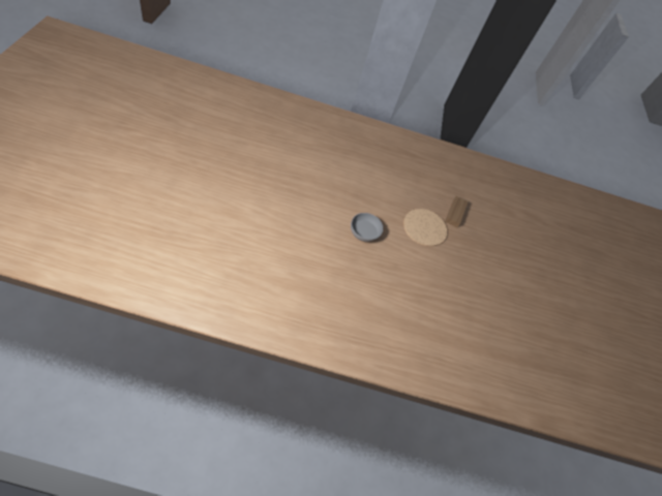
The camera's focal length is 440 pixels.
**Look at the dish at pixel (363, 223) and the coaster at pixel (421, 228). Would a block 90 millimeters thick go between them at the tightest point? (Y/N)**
N

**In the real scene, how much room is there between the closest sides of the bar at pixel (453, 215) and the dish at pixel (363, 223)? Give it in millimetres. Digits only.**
150

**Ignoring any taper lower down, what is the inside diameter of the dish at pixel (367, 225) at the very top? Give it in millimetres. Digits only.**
60

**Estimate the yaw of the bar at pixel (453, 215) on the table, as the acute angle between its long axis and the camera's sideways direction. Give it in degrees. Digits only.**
66

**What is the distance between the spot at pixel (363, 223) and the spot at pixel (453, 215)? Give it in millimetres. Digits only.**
194

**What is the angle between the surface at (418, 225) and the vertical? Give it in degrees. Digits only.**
90

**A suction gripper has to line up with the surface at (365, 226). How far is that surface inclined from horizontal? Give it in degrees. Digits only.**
1

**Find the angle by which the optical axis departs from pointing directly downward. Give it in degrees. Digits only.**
35

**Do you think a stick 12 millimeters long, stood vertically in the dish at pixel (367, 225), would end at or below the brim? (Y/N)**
Y

